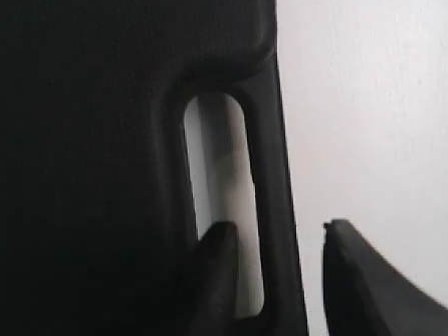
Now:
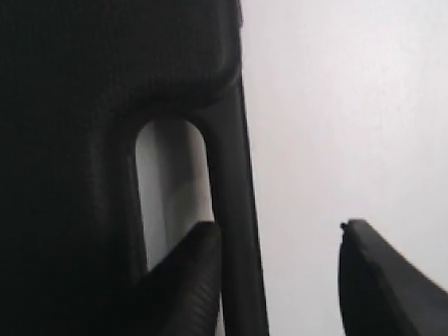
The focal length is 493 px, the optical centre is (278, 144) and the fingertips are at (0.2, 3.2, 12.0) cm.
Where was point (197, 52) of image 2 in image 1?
[238, 30]
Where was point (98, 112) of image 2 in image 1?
[153, 89]
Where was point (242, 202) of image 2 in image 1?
[278, 161]
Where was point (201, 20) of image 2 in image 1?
[242, 1]
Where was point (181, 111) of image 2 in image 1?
[223, 84]
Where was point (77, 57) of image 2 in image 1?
[136, 38]
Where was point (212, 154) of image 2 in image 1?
[250, 123]
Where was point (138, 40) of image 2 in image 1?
[187, 21]
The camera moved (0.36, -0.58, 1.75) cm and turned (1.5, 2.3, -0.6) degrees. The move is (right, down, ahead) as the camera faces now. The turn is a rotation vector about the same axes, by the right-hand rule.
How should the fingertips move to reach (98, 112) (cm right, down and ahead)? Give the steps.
In image 1: (153, 89)
Lens distortion: small
Without the rotation = (153, 89) rotated by (-1.5, -2.3, 0.6) degrees = (133, 100)
Shift in x = 133 − 98 = 35 px
Pixels from centre = 133 − 278 = -145 px
Depth = (focal length × move right − pixels from centre × move ahead) / shift = (493 × 0.36 − (-145) × 1.75) / 35 = (177.48 − (-253.75)) / 35 = 431.23 / 35 = 12.3 cm
Right of the camera = (x − centre x) × depth / focal length = (98 − 278) × 12.3 / 493 = -4.5 cm
Down from the camera = (y − centre y) × depth / focal length = (112 − 144) × 12.3 / 493 = -0.8 cm
From the fingertips = (right, down, depth) − fingertips = (-4.5, -0.8, 12.3) − (0.2, 3.2, 12.0) = (-4.7, -4.0, 0.3) cm
Is that point where the fingertips would close? no
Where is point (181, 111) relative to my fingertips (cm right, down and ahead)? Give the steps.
In image 1: (223, 84)
Lens distortion: small
Without the rotation = (223, 84) rotated by (-1.5, -2.3, 0.6) degrees = (204, 96)
Shift in x = 204 − 181 = 23 px
Pixels from centre = 204 − 278 = -74 px
Depth = (focal length × move right − pixels from centre × move ahead) / shift = (493 × 0.36 − (-74) × 1.75) / 23 = (177.48 − (-129.5)) / 23 = 306.98 / 23 = 13.3 cm
Right of the camera = (x − centre x) × depth / focal length = (181 − 278) × 13.3 / 493 = -2.6 cm
Down from the camera = (y − centre y) × depth / focal length = (111 − 144) × 13.3 / 493 = -0.9 cm
From the fingertips = (right, down, depth) − fingertips = (-2.6, -0.9, 13.3) − (0.2, 3.2, 12.0) = (-2.8, -4.1, 1.3) cm
Is that point where the fingertips would close? no
